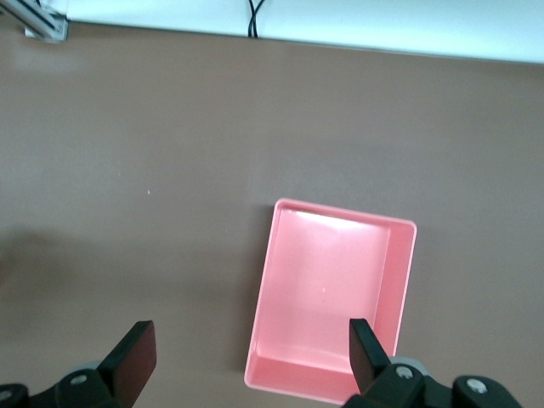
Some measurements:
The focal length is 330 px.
Depth of the pink bin located at [344, 213] from the viewer?
58.3 centimetres

What's the depth of the point at [5, 121] in this frame?
66.9 centimetres

Distance of the point at [103, 272] from the lens?
65.7 centimetres

distance the pink bin located at [344, 213] and the point at [5, 121]
70.7 centimetres

